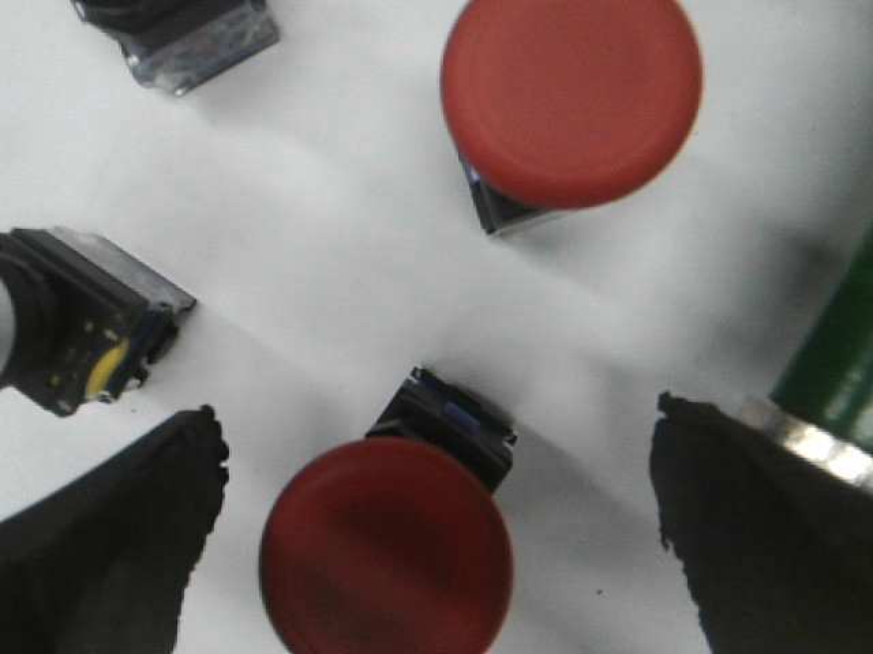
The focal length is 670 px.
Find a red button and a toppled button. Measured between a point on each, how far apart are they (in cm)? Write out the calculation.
Red button: at (386, 547), depth: about 10.0 cm
Toppled button: at (83, 335), depth: about 14.2 cm
Offset across the image: about 7.3 cm
Depth offset = 14.2 - 10.0 = 4.2 cm
Distance = sqrt(offset across the image^2 + depth offset^2) = sqrt(7.3^2 + 4.2^2) = 8.4 cm
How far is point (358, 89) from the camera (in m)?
0.175
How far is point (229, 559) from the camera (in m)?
0.179
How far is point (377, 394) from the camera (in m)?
0.175
